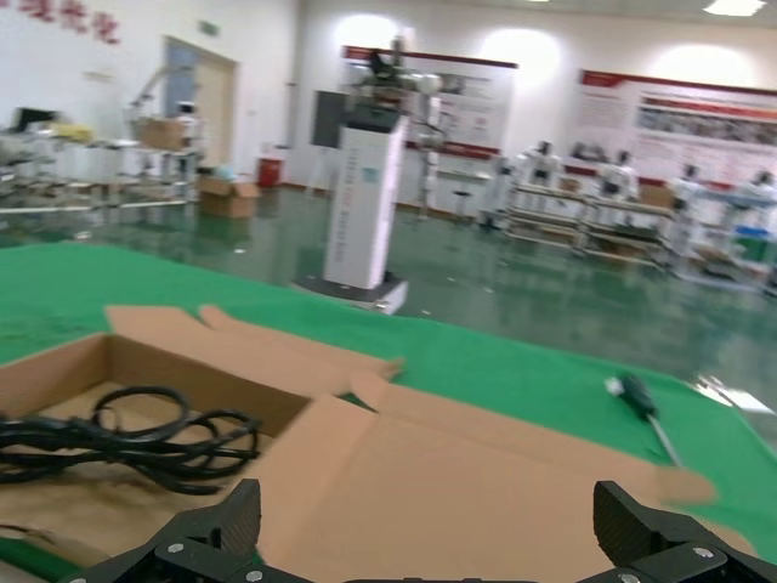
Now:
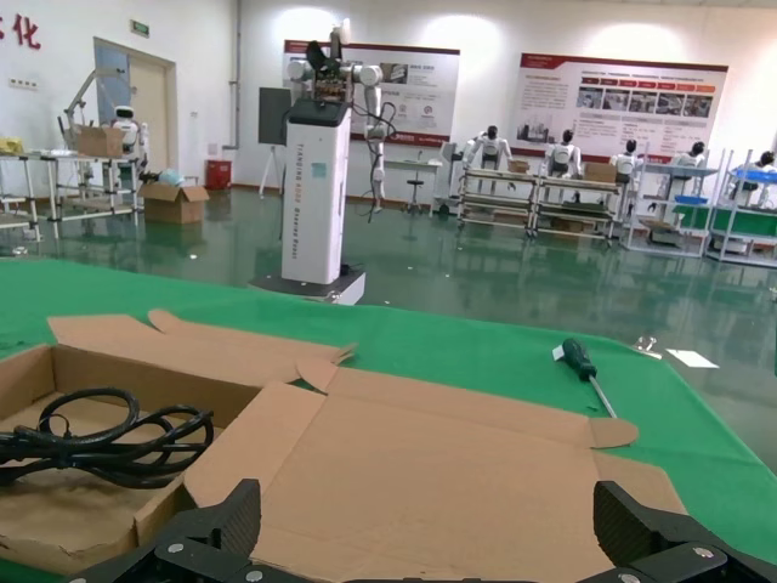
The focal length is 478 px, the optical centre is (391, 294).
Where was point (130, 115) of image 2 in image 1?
[192, 111]
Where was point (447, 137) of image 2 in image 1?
[498, 151]
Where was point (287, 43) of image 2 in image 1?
[347, 49]
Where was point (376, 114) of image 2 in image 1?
[431, 123]
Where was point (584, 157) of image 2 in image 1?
[639, 179]
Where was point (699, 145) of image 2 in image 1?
[765, 174]
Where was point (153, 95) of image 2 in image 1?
[215, 92]
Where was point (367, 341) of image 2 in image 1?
[414, 356]
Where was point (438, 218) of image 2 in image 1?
[483, 231]
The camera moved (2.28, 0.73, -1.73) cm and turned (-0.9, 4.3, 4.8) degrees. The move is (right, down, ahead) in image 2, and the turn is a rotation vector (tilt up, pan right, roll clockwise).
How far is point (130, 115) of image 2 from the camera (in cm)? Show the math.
Same point in image 1: (192, 111)
Lens distortion: small
With the camera's turn undone = (192, 111) rotated by (0.9, -4.3, -4.8) degrees = (131, 115)
Shift in x = 131 - 130 = 1 px, too small to triangulate
Depth ≈ 520.4 cm
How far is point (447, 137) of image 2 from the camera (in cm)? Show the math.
Same point in image 1: (498, 151)
Lens distortion: small
With the camera's turn undone = (498, 151) rotated by (0.9, -4.3, -4.8) degrees = (449, 138)
Shift in x = 449 - 447 = 2 px, too small to triangulate
Depth ≈ 640.9 cm
